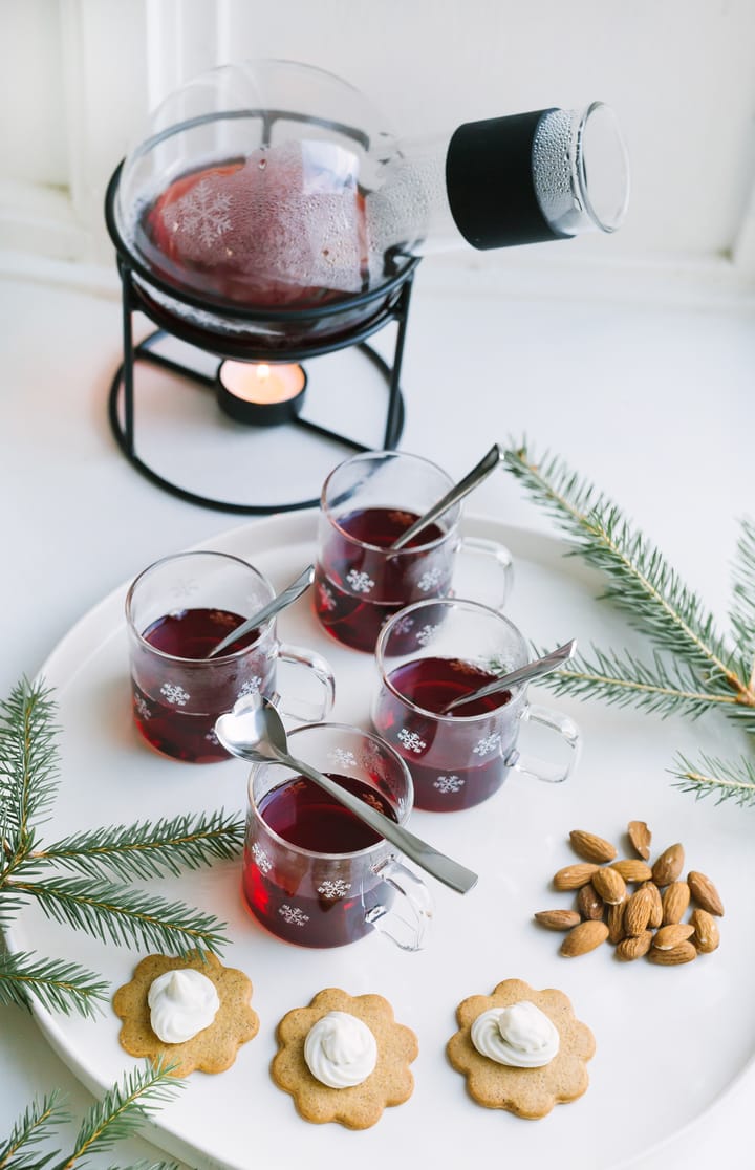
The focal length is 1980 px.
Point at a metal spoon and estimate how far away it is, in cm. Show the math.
Location: (272, 744)
Endpoints: (228, 712), (471, 887)
Span in pixels = √((471 − 228)² + (887 − 712)²) = 299 px
Real span ≈ 11.9 cm
Distance = focal length × real span ÷ span in pixels = 1980 × 11.9 ÷ 299 = 78.8 cm
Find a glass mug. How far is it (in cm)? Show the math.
Location: (330, 845)
Endpoints: (311, 726), (346, 940)
Span in pixels = √((346 − 311)² + (940 − 726)²) = 217 px
Real span ≈ 8.6 cm
Distance = focal length × real span ÷ span in pixels = 1980 × 8.6 ÷ 217 = 78.5 cm
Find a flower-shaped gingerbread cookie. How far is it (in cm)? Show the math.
Location: (523, 1080)
Endpoints: (453, 1036), (586, 1073)
Span in pixels = √((586 − 453)² + (1073 − 1036)²) = 138 px
Real span ≈ 5.3 cm
Distance = focal length × real span ÷ span in pixels = 1980 × 5.3 ÷ 138 = 76.0 cm
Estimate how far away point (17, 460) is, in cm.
97.5
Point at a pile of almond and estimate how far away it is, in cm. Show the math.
Location: (635, 902)
Endpoints: (554, 881), (715, 921)
Span in pixels = √((715 − 554)² + (921 − 881)²) = 166 px
Real span ≈ 6.8 cm
Distance = focal length × real span ÷ span in pixels = 1980 × 6.8 ÷ 166 = 81.1 cm
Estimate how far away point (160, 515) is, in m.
0.960
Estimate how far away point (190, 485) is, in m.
0.974
